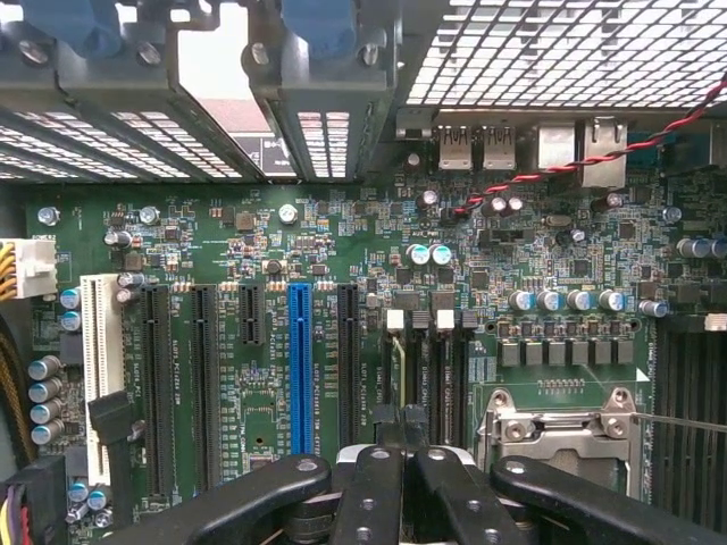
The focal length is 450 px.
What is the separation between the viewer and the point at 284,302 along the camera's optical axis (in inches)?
7.65

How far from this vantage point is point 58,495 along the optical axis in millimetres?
185

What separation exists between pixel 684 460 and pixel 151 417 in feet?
0.787

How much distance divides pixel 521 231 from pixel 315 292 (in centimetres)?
9.1

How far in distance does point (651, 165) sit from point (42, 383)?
280mm

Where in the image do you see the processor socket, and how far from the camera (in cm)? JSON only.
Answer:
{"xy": [562, 426], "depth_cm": 19.9}

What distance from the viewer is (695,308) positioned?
20.2cm

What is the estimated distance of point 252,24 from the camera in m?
0.081

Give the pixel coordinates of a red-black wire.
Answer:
[591, 159]

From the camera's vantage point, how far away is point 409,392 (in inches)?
7.74

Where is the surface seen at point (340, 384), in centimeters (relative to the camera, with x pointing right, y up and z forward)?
(-1.0, -4.6, 19.5)

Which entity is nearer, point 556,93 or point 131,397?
point 556,93

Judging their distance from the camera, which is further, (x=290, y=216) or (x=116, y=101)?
(x=290, y=216)

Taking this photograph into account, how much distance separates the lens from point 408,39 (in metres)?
0.106

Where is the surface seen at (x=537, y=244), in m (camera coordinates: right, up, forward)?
(0.078, 0.015, 0.198)

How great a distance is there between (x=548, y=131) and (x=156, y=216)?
0.530 ft

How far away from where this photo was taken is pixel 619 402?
203 mm

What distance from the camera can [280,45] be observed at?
82mm

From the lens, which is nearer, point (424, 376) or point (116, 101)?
point (116, 101)
